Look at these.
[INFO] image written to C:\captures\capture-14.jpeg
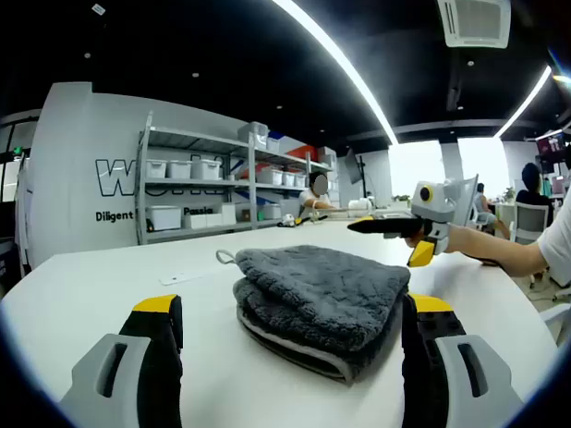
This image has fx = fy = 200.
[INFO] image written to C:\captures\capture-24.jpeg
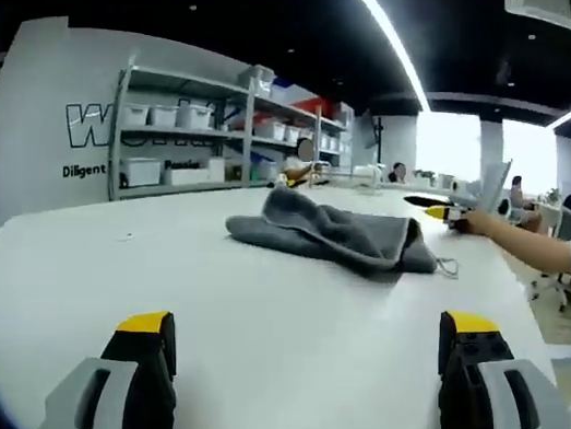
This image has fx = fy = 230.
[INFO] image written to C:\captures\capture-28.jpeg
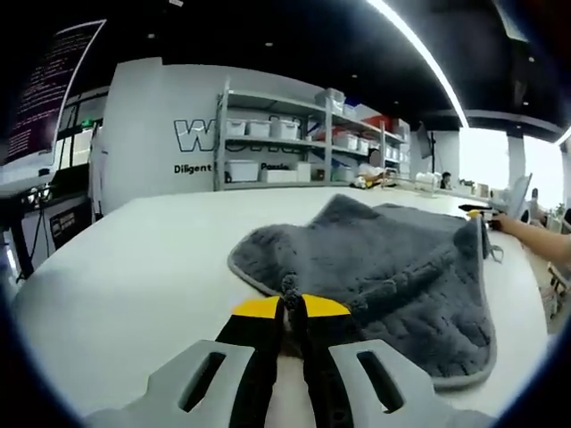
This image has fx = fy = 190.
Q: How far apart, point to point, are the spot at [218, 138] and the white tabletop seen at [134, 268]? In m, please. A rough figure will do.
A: 2.5
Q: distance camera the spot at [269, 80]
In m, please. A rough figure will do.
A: 2.6
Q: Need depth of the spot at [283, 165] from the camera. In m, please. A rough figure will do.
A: 3.0
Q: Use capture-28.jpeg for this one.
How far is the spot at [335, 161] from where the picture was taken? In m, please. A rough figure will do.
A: 3.4
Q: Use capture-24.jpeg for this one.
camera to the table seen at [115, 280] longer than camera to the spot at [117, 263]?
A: no
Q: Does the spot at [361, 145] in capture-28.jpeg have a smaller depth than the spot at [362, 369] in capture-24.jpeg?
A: no
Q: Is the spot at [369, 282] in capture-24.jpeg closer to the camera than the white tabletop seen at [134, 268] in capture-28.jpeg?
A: no
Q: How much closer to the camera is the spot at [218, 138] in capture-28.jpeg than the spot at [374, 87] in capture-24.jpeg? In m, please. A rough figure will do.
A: 1.9
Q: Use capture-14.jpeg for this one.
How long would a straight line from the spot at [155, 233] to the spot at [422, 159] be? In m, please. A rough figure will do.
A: 6.4
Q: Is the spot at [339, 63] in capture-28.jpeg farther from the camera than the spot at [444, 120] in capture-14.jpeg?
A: no
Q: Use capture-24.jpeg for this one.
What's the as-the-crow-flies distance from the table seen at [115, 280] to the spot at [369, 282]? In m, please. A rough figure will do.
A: 0.3
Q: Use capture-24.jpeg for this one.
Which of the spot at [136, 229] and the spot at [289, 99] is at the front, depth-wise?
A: spot at [136, 229]
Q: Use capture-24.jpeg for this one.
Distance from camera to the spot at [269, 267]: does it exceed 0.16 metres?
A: yes
